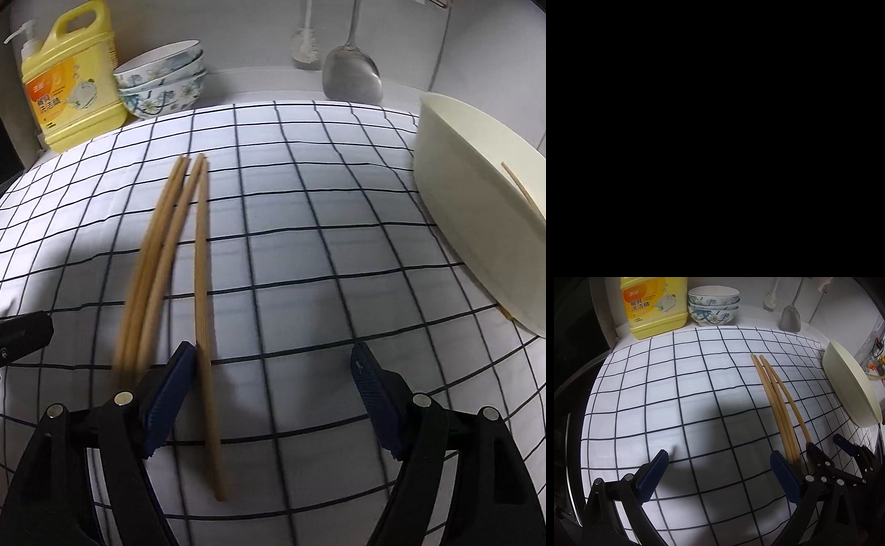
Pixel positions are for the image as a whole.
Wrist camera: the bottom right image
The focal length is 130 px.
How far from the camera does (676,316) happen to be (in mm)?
202

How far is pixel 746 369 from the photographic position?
193 mm

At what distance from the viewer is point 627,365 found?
0.559 ft

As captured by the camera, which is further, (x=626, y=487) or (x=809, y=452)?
(x=809, y=452)

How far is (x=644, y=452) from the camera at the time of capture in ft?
0.400

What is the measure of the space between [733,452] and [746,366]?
14.0cm

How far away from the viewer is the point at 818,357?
0.267m

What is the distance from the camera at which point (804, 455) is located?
0.459ft

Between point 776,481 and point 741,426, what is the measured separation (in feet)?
0.260

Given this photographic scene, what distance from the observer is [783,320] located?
0.273 meters

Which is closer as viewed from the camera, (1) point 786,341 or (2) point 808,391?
(2) point 808,391

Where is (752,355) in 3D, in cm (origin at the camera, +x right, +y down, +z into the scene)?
(6.1, -10.9, 21.0)

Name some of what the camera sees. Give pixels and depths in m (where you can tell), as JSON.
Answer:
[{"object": "yellow detergent jug", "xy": [655, 306]}, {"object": "metal spatula", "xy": [791, 319], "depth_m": 0.261}, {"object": "checked cloth", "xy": [657, 393], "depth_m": 0.157}, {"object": "counter", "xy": [753, 321], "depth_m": 0.304}, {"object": "white brush", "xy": [770, 299]}]

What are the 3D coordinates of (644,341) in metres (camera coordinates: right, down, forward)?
(-0.153, -0.150, 0.192)

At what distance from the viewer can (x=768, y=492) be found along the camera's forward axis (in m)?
0.116

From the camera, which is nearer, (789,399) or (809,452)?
(809,452)

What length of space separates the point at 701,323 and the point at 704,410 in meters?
0.219

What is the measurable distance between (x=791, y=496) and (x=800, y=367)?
0.261m
